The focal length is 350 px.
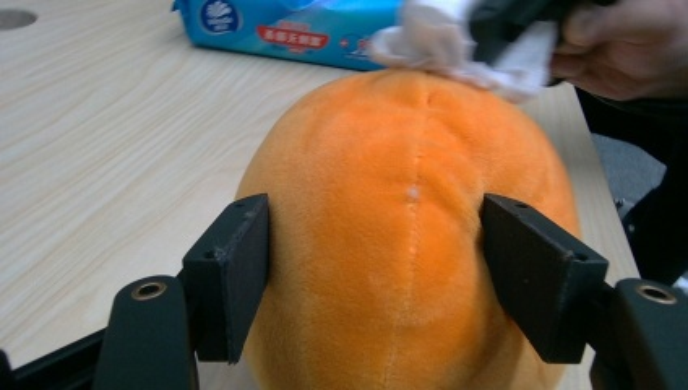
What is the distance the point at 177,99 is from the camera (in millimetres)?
257

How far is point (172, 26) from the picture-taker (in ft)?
1.116

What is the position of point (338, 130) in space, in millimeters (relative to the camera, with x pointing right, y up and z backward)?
(-2, 17, -93)

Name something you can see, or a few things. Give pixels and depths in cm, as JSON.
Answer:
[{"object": "orange plush", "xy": [409, 236], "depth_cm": 7.8}]

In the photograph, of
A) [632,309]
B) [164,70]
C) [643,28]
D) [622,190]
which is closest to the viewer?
[632,309]

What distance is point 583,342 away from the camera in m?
0.068

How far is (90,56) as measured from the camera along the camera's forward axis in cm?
28.3

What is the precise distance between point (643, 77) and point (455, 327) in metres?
0.215

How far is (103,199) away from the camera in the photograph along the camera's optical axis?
0.611 ft

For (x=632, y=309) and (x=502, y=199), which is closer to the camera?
(x=632, y=309)

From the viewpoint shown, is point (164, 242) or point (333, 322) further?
point (164, 242)

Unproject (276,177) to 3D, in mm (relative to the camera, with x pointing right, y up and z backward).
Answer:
(-18, 5, -95)

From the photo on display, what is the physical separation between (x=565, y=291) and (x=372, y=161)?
0.157 feet

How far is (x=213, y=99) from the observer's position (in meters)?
0.264

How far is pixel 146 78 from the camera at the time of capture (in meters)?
0.271

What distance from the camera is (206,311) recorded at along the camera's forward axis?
0.218 feet

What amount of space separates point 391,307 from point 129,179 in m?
0.183

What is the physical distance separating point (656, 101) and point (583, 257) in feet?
0.768
